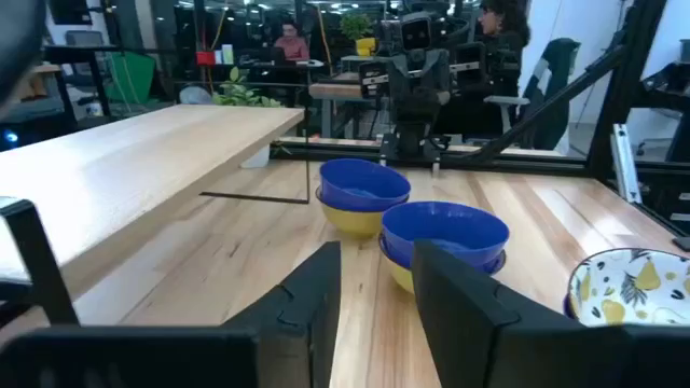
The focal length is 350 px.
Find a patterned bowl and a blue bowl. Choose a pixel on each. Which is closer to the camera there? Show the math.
Patterned bowl: at (629, 289), depth ≈ 29.5 cm
Blue bowl: at (468, 232), depth ≈ 36.9 cm
Comparison: 29.5 < 36.9
Closer: patterned bowl
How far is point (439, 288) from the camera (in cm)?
8.3
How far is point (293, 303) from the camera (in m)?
0.07
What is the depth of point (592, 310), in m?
0.29
